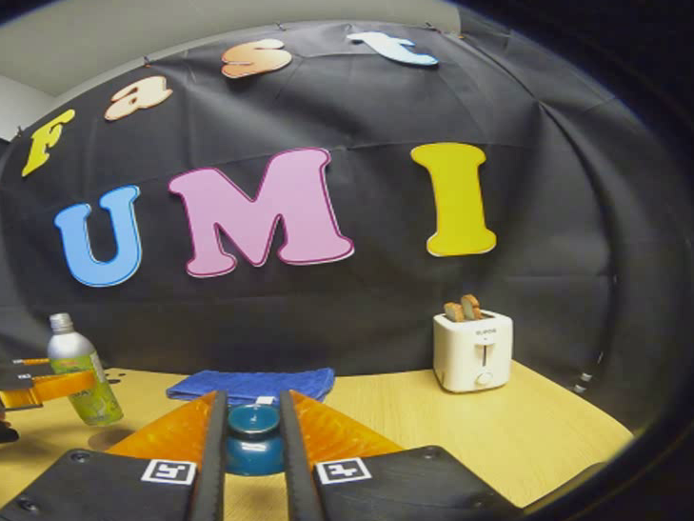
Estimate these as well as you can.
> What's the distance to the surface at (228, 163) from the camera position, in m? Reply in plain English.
Somewhere near 0.54 m.
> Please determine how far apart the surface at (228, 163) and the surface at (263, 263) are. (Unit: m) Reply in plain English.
It comes to 0.26 m.
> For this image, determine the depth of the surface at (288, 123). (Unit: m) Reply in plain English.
Maybe 0.53 m.
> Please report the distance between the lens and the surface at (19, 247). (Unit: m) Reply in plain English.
Estimated at 0.53 m.
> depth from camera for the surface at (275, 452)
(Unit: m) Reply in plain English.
About 0.09 m.
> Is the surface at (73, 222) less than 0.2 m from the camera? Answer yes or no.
No.
